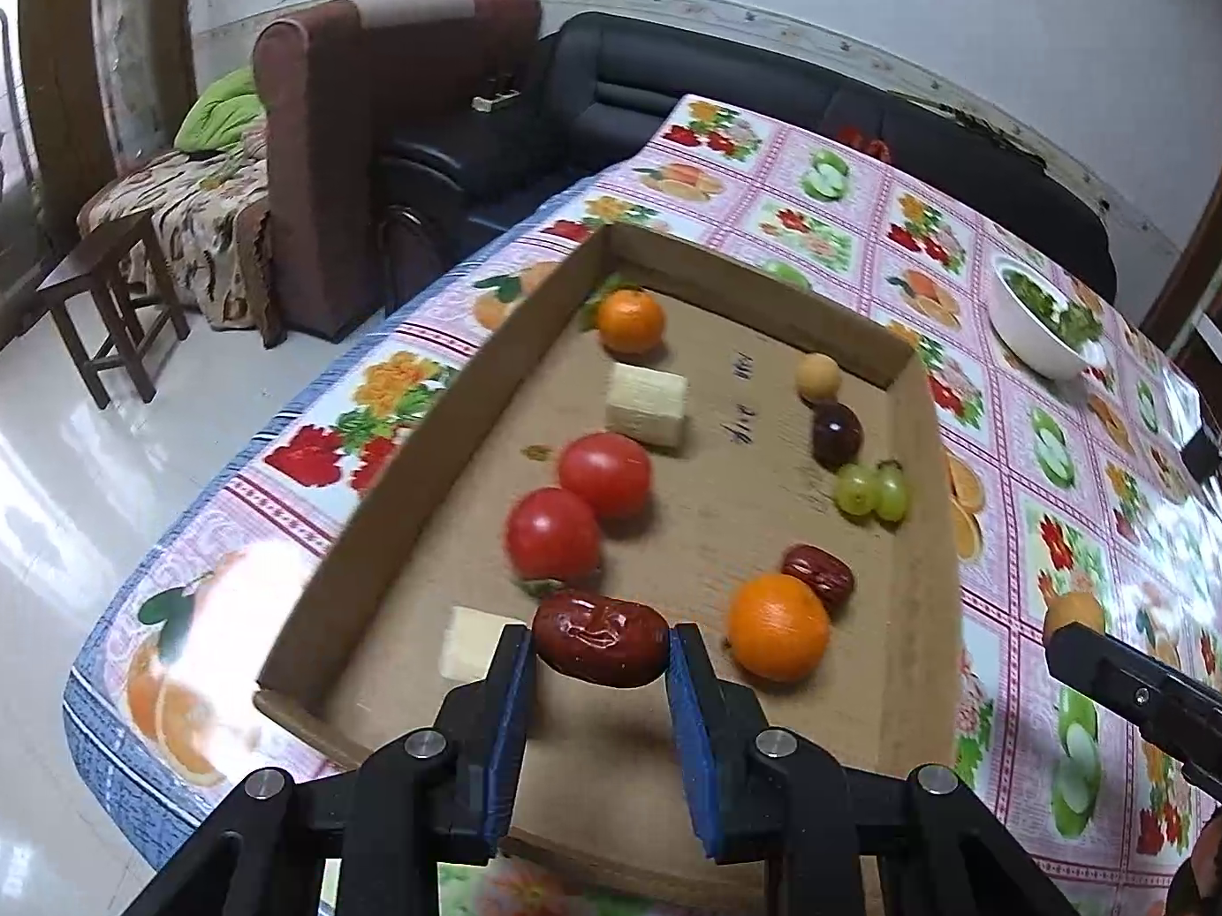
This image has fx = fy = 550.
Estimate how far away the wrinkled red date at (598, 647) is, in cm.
12.2
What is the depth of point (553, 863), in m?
0.111
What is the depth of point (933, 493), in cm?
21.8
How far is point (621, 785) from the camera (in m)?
0.153
